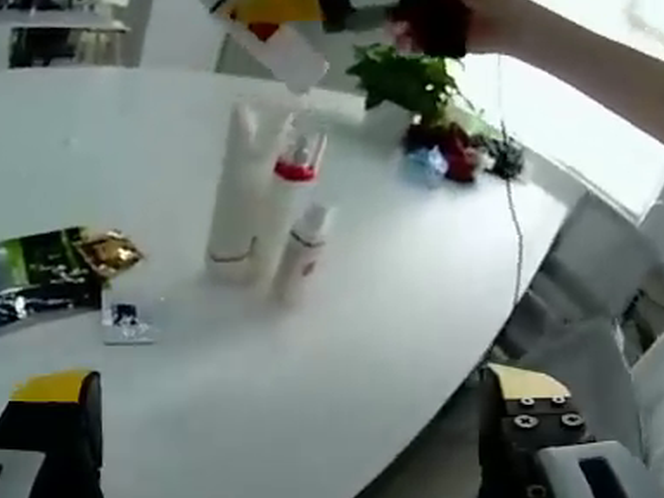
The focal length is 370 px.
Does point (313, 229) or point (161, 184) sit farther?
point (161, 184)

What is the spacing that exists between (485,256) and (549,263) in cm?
83.4

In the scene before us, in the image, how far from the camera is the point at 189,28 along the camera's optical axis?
2.252 m

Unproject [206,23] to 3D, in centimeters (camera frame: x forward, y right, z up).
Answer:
(231.9, -92.4, 174.3)

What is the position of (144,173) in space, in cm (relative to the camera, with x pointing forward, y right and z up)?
(46.4, -26.5, 10.5)

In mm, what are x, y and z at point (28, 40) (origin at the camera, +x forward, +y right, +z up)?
(1864, -2465, 1708)

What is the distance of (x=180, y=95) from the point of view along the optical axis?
2.669ft

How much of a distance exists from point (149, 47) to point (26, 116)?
2.201 metres

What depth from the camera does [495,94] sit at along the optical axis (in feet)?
6.722

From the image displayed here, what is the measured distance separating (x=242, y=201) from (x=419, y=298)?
10.69 inches

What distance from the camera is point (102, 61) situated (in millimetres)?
2272

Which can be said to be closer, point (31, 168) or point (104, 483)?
point (104, 483)

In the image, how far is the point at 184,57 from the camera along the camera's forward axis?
2.399m

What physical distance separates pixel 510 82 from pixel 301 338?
2.286 m

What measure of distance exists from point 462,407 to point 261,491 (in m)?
0.215

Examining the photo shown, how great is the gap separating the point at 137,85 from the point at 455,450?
38.86 inches

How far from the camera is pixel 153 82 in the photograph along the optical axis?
2.772ft

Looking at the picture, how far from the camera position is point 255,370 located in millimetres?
293

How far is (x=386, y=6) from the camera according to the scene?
188 mm

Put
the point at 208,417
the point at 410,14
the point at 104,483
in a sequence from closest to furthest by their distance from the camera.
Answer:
the point at 104,483 → the point at 410,14 → the point at 208,417

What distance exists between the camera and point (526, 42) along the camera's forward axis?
213 millimetres

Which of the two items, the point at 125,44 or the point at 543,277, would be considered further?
the point at 125,44

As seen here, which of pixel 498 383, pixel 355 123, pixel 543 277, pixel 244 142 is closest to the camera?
pixel 498 383
